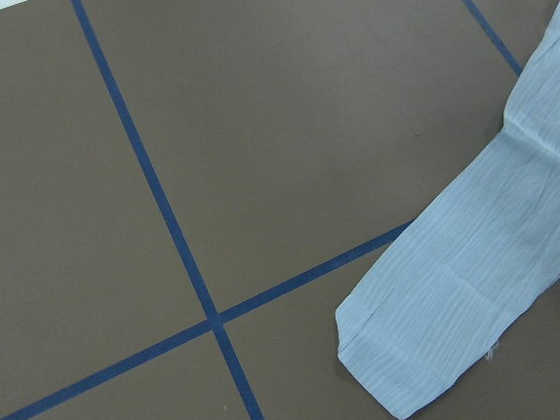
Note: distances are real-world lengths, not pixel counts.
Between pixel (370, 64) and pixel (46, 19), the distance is 34.7 cm.
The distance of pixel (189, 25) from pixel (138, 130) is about 13.3 cm.
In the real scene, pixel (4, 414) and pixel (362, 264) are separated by 32.2 cm, point to point.
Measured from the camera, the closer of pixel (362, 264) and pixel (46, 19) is pixel (362, 264).
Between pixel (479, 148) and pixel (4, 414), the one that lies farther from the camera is pixel (479, 148).
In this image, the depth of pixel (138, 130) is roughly 44.9 cm.
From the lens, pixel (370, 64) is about 48.5 cm away.
